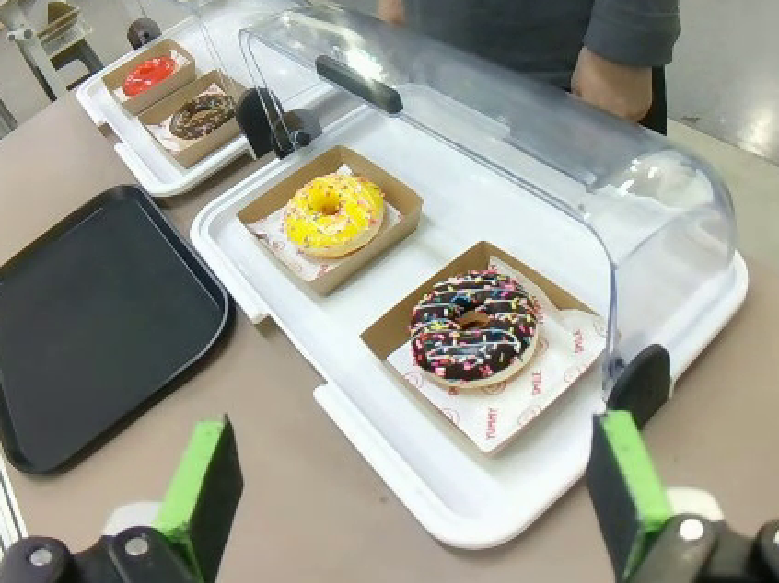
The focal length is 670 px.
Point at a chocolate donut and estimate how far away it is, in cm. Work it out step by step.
Position in the image: (474, 326)
Endpoints: (411, 328), (536, 328)
Apparent span = 536 − 411 = 125 px
True span ≈ 8.8 cm
Distance from the camera = focal length × true span / apparent span = 670 × 8.8 / 125 = 47.2 cm
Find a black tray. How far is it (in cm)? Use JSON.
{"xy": [105, 311], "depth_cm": 63.6}
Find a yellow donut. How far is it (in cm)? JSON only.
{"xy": [336, 212], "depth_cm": 60.4}
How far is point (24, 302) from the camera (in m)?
0.687
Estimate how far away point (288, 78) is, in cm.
67.4
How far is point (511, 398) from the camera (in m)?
0.436
